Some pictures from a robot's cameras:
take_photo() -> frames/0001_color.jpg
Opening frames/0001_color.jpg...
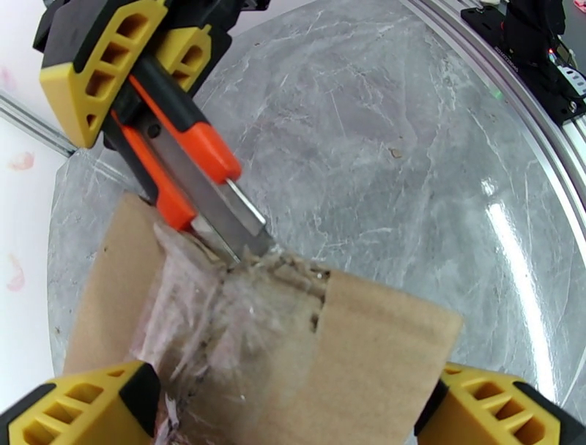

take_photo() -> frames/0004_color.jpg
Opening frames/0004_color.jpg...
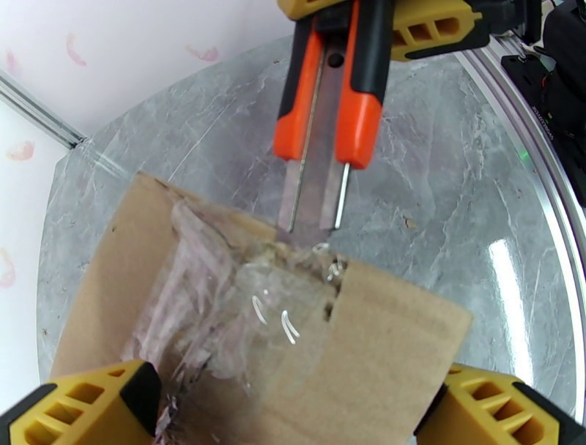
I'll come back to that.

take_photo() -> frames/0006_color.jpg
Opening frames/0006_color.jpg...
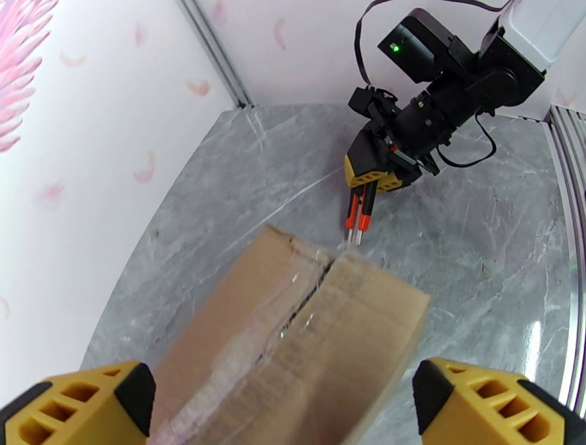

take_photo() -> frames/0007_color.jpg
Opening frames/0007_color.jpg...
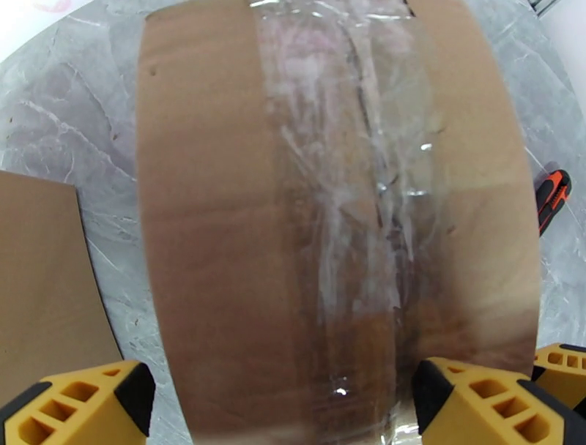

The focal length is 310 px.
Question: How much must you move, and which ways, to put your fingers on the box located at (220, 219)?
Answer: left by 2.0 cm, up by 4.9 cm, forward by 1.7 cm

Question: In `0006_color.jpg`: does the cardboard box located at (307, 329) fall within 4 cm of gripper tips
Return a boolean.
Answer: false

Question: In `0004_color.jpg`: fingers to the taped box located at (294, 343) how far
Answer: roughly 2.4 cm

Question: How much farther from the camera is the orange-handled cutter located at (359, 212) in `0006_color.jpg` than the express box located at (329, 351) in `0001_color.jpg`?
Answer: 30.2 cm

